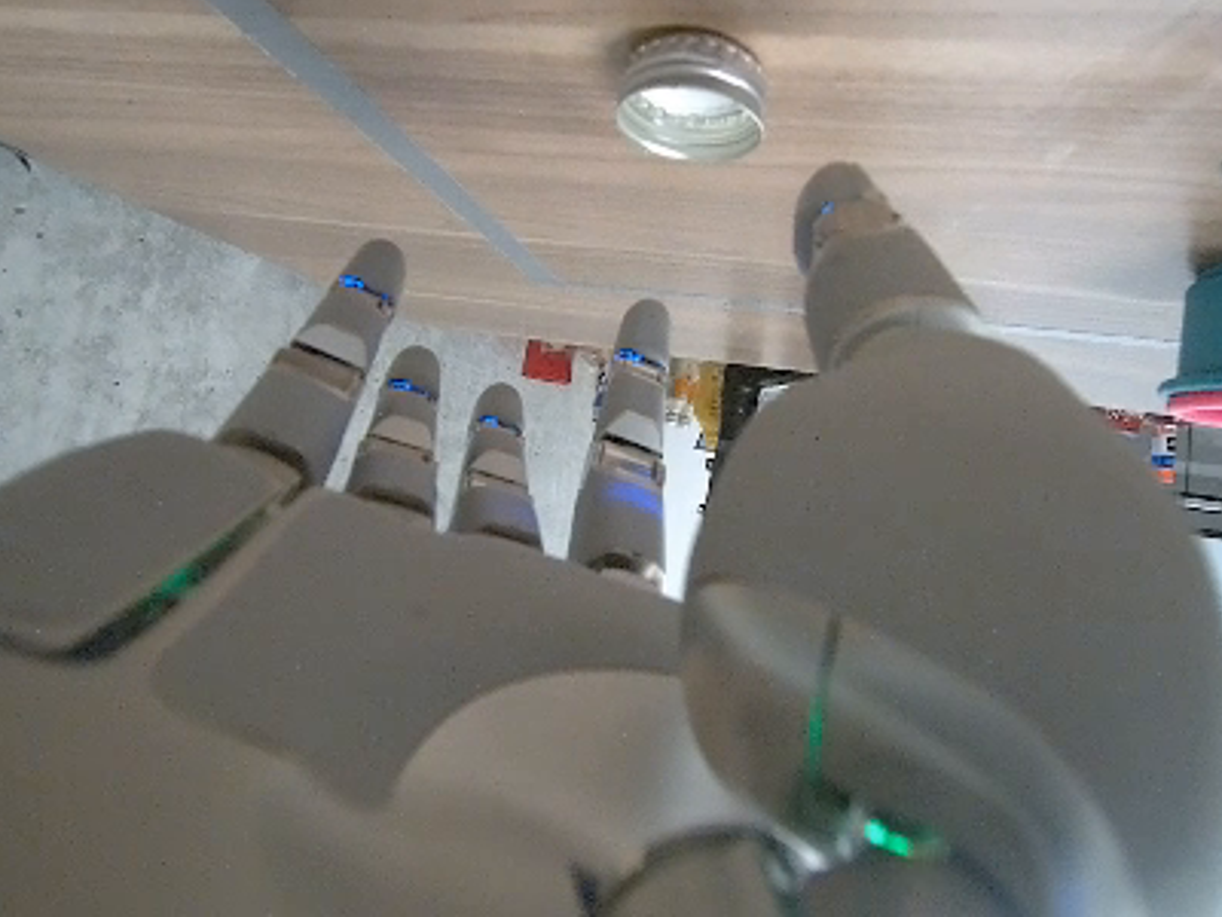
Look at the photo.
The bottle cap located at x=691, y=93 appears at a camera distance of 16.4 cm.
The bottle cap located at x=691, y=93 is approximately 3.6 cm in width.
